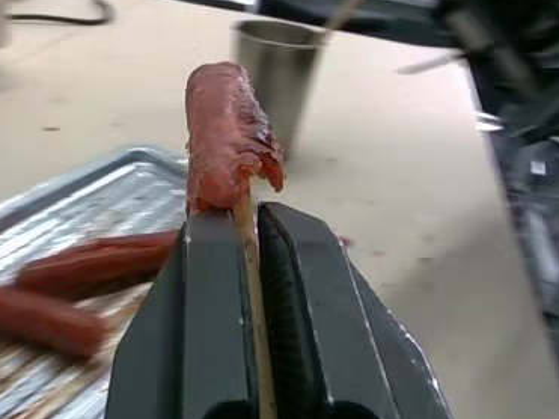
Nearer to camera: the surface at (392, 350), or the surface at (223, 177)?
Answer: surface at (392, 350)
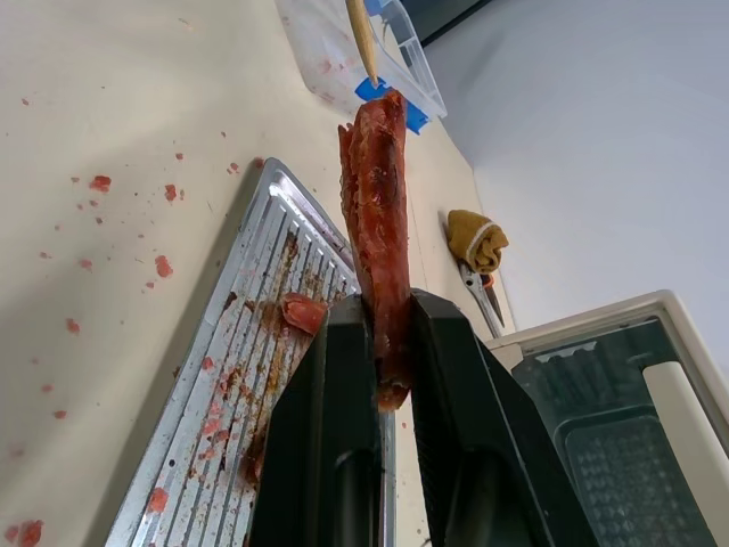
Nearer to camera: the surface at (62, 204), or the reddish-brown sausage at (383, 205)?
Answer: reddish-brown sausage at (383, 205)
